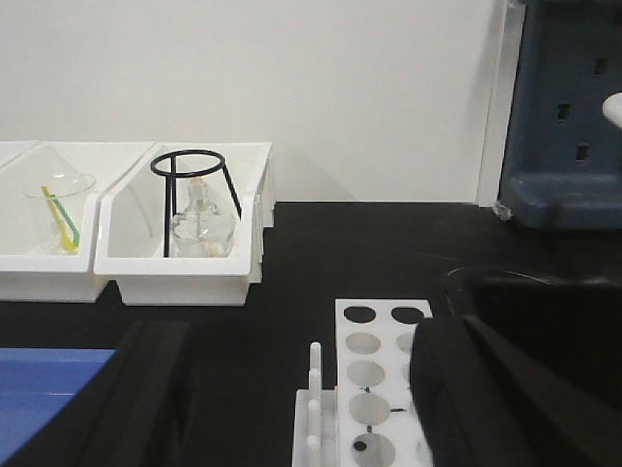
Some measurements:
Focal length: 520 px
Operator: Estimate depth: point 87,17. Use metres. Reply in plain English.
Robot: Maybe 0.683 m.
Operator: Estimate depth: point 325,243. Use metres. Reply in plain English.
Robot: Maybe 0.668 m.
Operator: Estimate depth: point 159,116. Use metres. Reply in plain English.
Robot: Maybe 0.740 m.
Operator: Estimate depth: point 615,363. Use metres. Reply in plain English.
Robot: Maybe 0.545 m.
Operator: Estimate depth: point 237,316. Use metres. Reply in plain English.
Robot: Maybe 0.535 m.
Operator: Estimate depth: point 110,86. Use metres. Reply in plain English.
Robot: Maybe 0.724 m.
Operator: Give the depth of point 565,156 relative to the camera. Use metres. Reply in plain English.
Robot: Point 565,156 sits about 0.700 m away.
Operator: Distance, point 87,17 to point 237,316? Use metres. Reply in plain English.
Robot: Best guess: 0.455 m.
